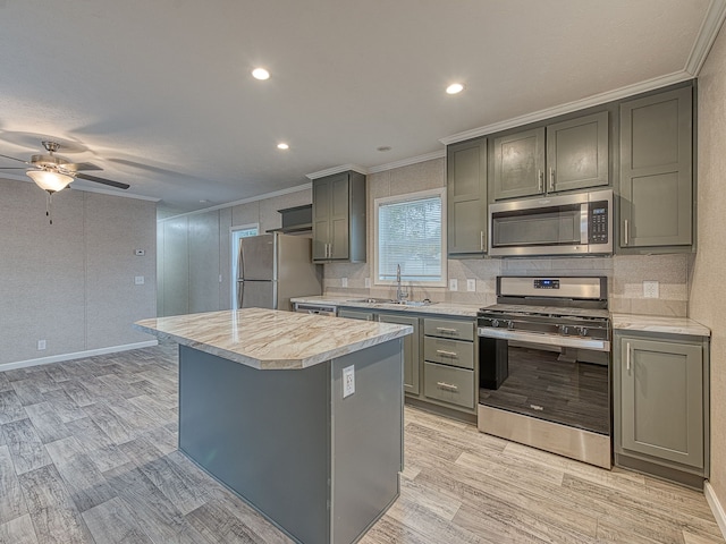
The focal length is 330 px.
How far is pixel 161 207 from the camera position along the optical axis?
6469 mm

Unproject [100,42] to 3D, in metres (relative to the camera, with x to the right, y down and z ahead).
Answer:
(-1.46, -1.28, 1.84)

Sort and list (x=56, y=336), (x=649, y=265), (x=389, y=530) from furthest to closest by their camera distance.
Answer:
1. (x=56, y=336)
2. (x=649, y=265)
3. (x=389, y=530)

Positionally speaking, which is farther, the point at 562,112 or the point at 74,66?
the point at 562,112

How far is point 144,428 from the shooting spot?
273 centimetres

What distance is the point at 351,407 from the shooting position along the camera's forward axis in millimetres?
1529

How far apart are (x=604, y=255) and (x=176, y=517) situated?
10.6 feet

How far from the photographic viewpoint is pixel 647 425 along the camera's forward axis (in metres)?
2.02

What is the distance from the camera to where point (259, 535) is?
1632mm

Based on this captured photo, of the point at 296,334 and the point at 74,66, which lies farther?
the point at 74,66

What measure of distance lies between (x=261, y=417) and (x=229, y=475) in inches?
21.6

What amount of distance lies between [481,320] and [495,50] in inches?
71.6

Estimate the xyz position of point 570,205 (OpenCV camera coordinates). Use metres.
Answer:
(1.52, -0.49, 2.43)

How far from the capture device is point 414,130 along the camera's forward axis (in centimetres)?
302

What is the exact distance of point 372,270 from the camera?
4.16 m

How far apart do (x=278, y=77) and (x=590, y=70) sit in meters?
2.00

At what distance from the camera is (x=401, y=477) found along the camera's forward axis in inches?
81.0

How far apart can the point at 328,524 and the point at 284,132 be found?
2941 millimetres

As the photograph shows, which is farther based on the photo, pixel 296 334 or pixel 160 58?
pixel 160 58

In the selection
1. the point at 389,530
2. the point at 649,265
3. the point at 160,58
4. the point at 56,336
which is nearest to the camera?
the point at 389,530

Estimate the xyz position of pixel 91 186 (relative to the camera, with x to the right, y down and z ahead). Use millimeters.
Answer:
(-3971, -1252, 4824)

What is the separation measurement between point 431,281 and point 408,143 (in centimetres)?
147

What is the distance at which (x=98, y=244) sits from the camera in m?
5.09
